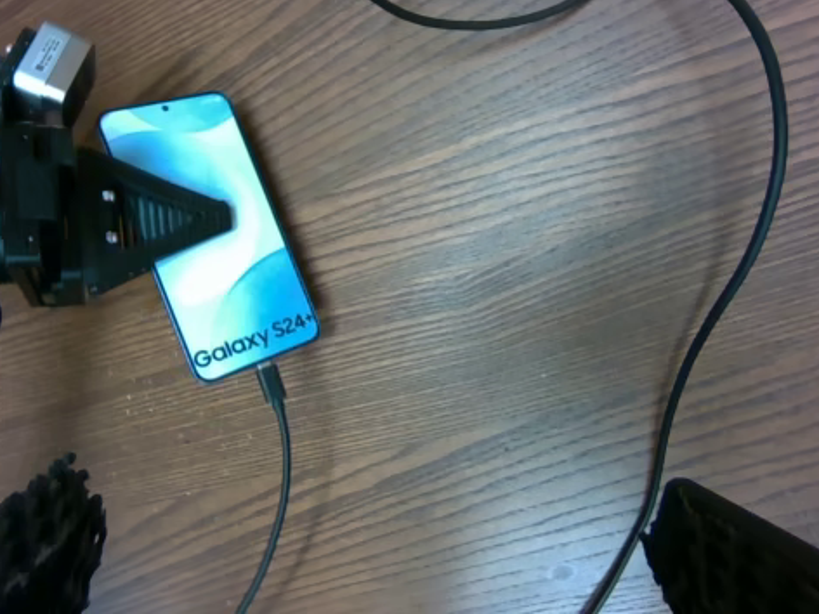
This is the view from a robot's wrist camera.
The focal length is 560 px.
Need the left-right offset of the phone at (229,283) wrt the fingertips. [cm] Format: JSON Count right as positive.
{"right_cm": -9.1}
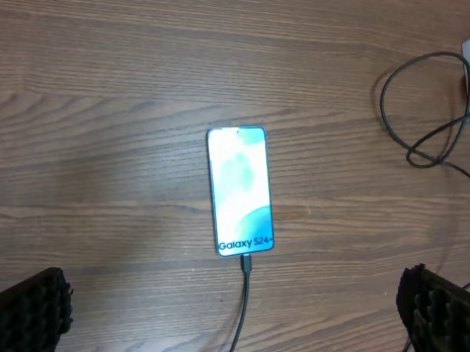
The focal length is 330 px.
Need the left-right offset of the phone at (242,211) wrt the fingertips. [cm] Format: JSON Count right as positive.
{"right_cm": 2.0}
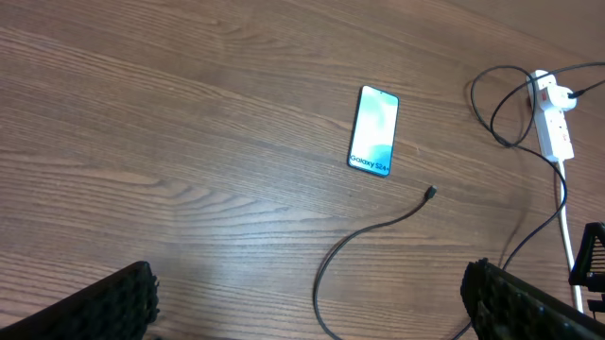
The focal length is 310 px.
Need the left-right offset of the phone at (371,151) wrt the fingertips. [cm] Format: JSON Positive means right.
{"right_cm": 11.3}
